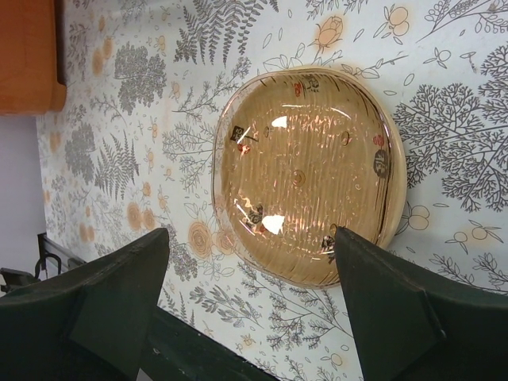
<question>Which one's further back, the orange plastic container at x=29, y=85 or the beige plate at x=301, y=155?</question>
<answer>the orange plastic container</answer>
